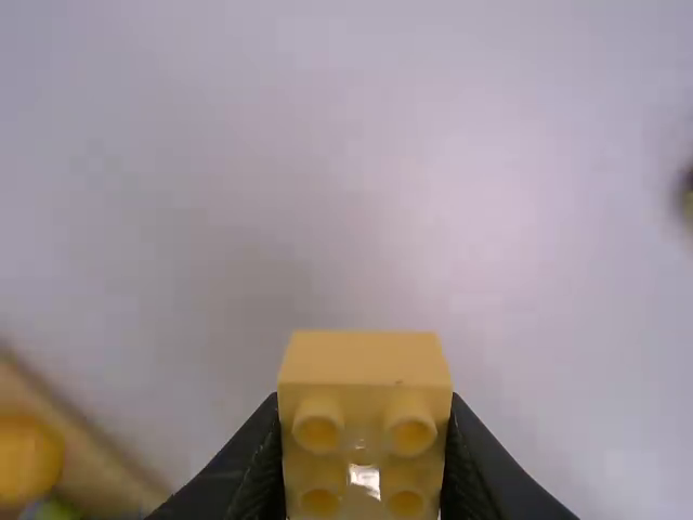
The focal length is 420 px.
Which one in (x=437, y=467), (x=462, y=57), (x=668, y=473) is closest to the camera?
(x=437, y=467)

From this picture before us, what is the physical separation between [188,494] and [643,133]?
21.7 centimetres

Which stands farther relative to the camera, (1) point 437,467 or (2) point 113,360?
(2) point 113,360

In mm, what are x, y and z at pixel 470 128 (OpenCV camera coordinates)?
(51, -60, 186)

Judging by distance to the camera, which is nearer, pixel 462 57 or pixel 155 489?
pixel 462 57

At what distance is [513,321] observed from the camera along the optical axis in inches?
7.72

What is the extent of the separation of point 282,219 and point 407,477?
134 millimetres

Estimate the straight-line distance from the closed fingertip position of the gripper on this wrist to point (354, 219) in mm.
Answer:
111

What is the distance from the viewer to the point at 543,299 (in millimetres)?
195

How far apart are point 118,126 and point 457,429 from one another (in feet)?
0.627

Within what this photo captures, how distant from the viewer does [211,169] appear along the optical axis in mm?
189

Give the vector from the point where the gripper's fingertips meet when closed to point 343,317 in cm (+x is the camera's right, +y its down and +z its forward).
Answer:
(-0.6, -1.0, 10.2)

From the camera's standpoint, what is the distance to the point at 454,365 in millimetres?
199

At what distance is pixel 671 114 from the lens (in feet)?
0.604

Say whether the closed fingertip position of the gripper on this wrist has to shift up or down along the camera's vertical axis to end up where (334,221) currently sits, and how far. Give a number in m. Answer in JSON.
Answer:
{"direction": "up", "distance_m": 0.054}

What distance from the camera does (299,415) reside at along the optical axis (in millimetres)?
76

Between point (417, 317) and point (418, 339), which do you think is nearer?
point (418, 339)

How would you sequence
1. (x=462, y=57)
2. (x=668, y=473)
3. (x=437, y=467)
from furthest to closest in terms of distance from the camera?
(x=668, y=473) → (x=462, y=57) → (x=437, y=467)

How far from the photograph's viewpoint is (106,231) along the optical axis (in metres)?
0.193

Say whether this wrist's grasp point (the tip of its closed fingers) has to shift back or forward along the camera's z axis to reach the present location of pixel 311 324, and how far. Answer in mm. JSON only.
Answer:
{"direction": "forward", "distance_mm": 102}

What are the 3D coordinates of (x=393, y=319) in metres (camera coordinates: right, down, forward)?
(0.017, 0.025, 0.197)

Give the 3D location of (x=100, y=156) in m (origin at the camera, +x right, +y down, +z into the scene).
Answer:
(-0.115, -0.049, 0.189)

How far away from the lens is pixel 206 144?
0.617 feet

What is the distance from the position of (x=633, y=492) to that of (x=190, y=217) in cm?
25.1

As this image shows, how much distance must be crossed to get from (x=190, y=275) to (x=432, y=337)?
13.7 cm

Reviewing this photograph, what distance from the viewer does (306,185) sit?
7.47 inches

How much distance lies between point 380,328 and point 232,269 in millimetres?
74
